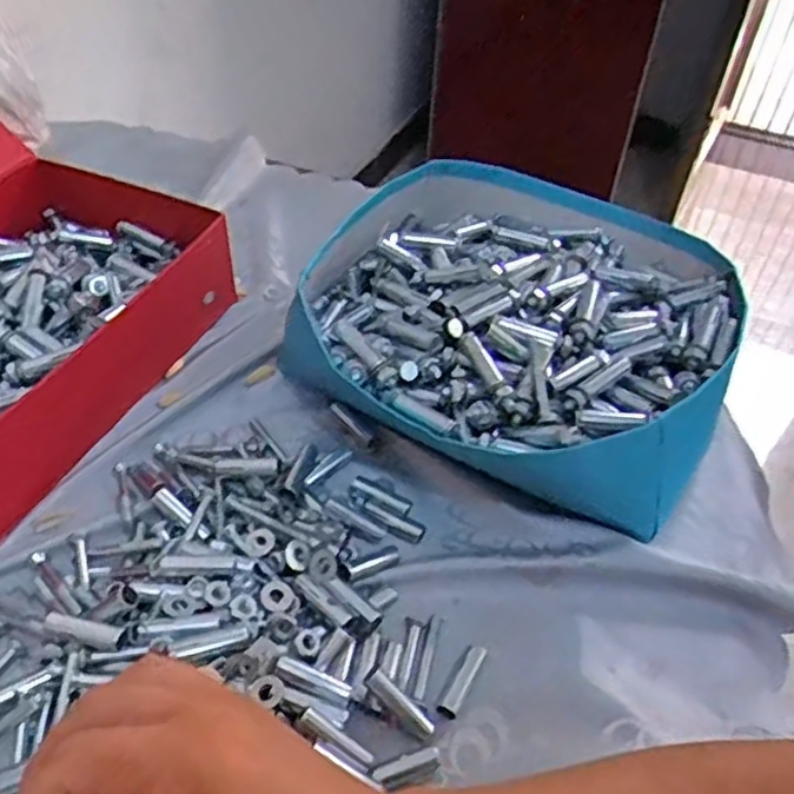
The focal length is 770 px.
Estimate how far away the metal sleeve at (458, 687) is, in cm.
39.9
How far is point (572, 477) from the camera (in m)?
0.497
